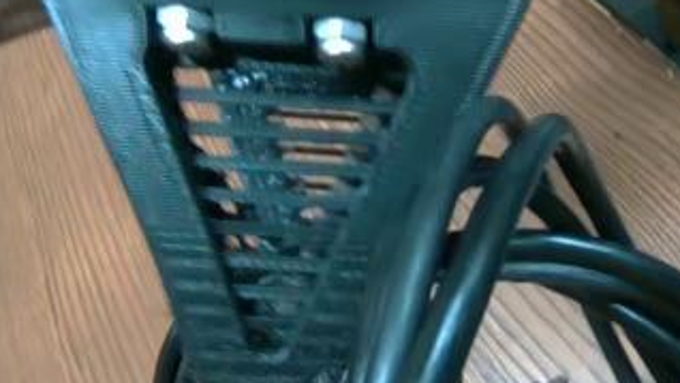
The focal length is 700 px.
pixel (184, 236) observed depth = 10.8 cm
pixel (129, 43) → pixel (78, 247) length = 57.0 cm
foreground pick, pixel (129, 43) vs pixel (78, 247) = Pixel (129, 43)
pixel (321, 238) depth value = 10.8 cm
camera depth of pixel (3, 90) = 76.6 cm
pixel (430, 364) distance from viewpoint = 7.8 cm
